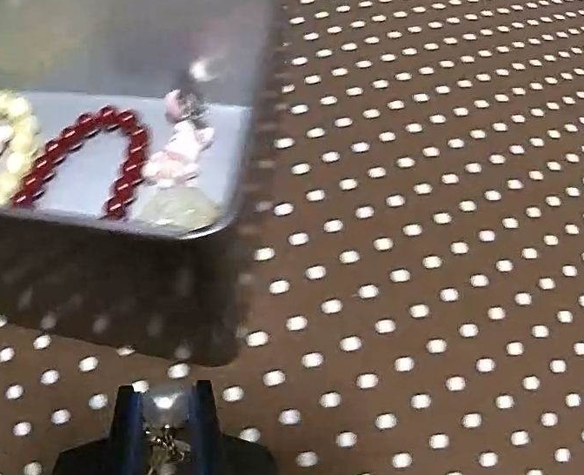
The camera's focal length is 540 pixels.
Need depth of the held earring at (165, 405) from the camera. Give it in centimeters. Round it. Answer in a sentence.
It's 12 centimetres away.
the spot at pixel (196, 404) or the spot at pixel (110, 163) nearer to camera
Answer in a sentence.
It's the spot at pixel (196, 404).
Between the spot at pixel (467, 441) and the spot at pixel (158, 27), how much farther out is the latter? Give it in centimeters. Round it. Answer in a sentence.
Depth difference is 2 centimetres.
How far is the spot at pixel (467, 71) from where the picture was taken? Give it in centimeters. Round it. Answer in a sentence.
It's 21 centimetres away.
